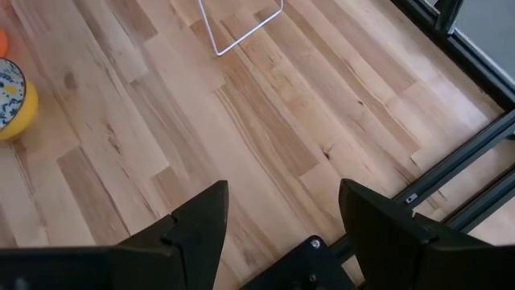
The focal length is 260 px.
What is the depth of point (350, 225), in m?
0.094
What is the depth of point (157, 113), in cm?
37.4
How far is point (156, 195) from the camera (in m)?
0.345
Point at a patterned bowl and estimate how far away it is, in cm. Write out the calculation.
Pixel: (18, 109)
Edges: (18, 68), (18, 133)
Span in pixels = 133 - 68 = 65 px
Physical span ≈ 8.8 cm
Distance = focal length × physical span / span in pixels = 260 × 8.8 / 65 = 35.2 cm
